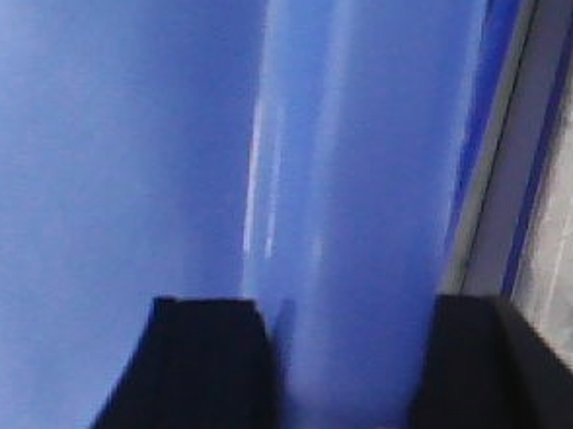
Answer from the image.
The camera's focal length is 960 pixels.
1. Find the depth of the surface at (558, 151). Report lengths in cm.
about 26.1 centimeters
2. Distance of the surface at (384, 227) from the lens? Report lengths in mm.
about 89 millimeters
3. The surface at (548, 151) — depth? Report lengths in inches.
about 10.3 inches
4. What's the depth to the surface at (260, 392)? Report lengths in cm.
about 9.3 centimeters
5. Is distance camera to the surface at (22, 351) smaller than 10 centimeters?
nope
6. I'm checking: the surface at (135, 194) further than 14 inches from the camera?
nope
